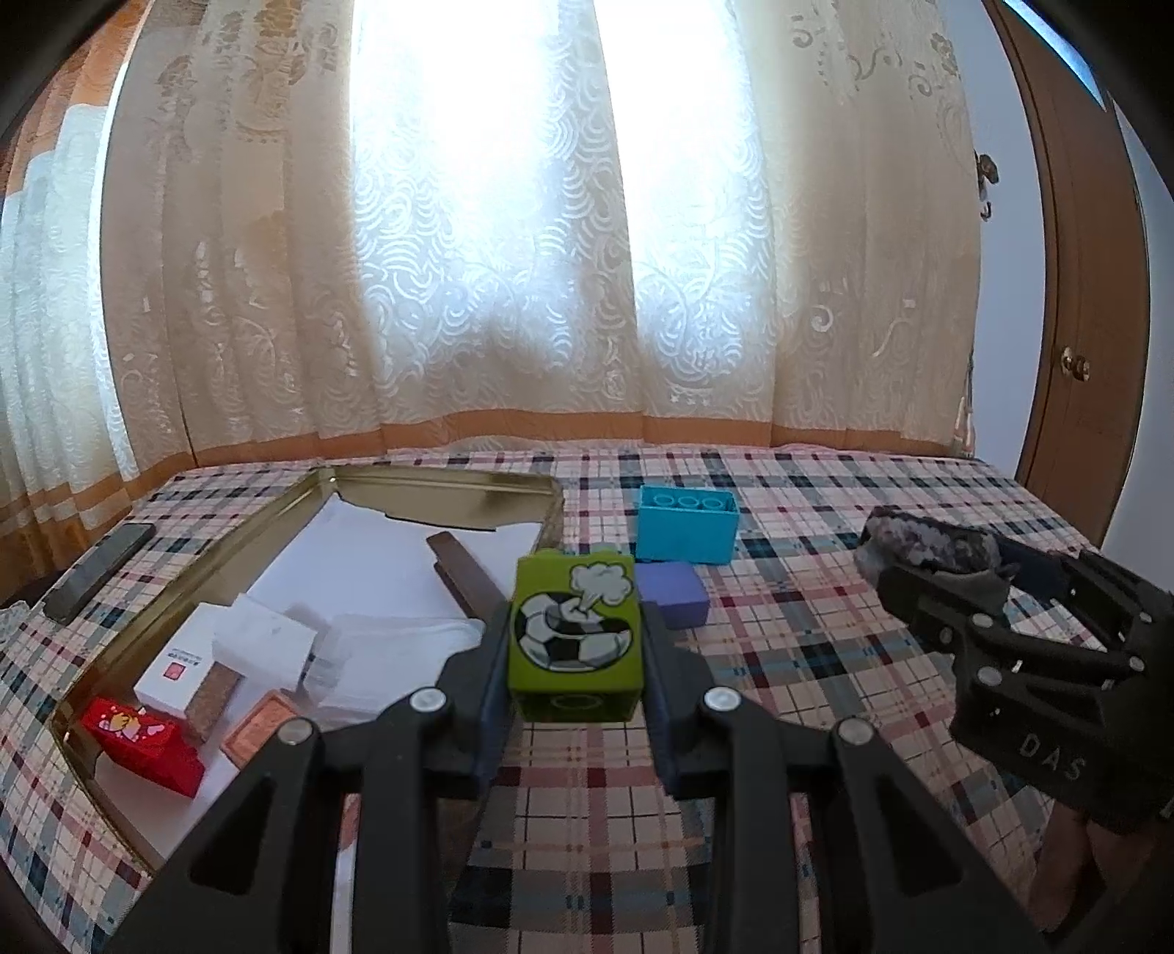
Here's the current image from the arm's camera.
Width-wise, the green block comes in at 1.2 in.
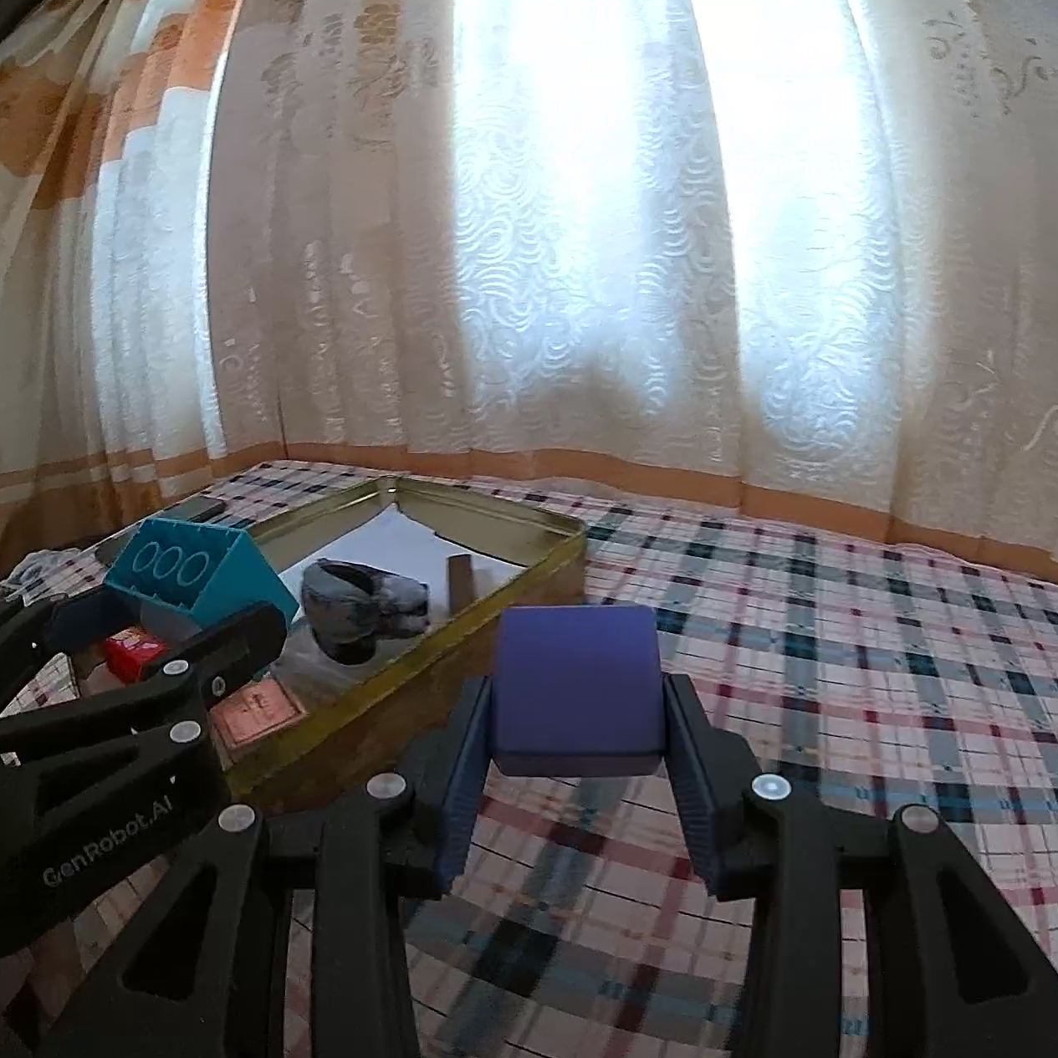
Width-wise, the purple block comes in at 1.5 in.
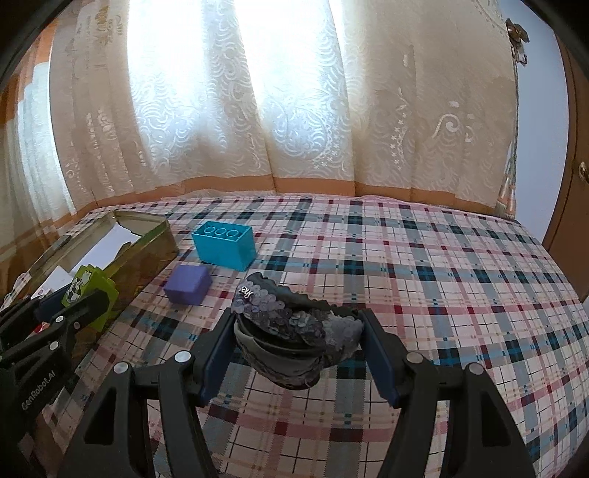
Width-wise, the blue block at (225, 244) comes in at 1.9 in.
